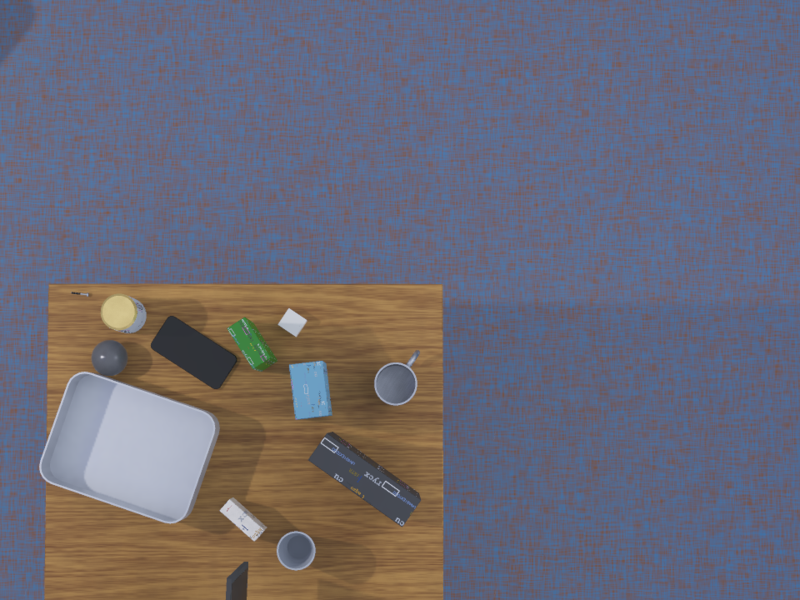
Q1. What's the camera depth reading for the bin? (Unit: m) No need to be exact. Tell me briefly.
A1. In this image, the depth of the bin is roughly 3.2 m.

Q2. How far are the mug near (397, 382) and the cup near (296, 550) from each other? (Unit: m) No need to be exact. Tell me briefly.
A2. Measured in 3D, the distance from the mug near (397, 382) to the cup near (296, 550) is 0.4 m.

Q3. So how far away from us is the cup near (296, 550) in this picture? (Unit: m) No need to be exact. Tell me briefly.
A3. The cup near (296, 550) is at a depth of 3.2 m.

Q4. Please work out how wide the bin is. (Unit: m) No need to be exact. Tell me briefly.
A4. The width across the bin works out to 0.3 m.

